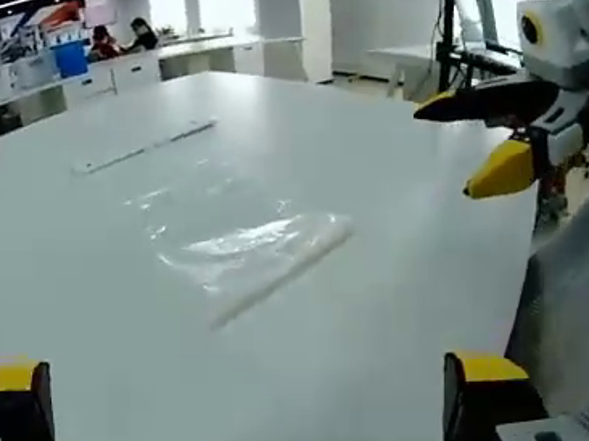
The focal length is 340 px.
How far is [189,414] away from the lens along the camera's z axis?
0.18m

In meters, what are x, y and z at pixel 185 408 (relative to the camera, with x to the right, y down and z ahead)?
(-0.063, 0.118, 0.181)

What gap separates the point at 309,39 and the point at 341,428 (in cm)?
487.3

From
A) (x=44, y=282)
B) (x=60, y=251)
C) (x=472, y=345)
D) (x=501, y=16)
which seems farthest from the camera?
(x=501, y=16)

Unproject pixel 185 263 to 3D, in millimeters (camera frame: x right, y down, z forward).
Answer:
(-98, 40, 298)

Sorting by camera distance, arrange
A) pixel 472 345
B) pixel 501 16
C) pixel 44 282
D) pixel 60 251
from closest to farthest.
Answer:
1. pixel 472 345
2. pixel 44 282
3. pixel 60 251
4. pixel 501 16

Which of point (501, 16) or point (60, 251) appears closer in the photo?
point (60, 251)

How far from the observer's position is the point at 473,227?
34.7 centimetres

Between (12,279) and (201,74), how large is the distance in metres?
1.14

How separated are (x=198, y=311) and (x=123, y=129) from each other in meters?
0.56

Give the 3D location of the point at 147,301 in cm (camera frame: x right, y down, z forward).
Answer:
(-11.8, 6.8, 25.5)

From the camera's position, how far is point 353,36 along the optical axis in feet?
15.14

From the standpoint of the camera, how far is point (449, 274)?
286 millimetres

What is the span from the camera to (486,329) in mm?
231

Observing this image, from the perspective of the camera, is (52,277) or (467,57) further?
(467,57)

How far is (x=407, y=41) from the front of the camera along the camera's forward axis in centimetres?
418.3

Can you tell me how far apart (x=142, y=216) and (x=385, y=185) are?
0.982ft

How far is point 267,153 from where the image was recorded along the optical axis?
1.670ft

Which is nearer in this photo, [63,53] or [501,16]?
[63,53]

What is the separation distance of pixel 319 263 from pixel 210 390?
0.487 ft

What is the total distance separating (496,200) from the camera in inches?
15.63

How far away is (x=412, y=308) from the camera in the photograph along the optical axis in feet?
0.84

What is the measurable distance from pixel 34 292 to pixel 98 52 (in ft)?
15.39
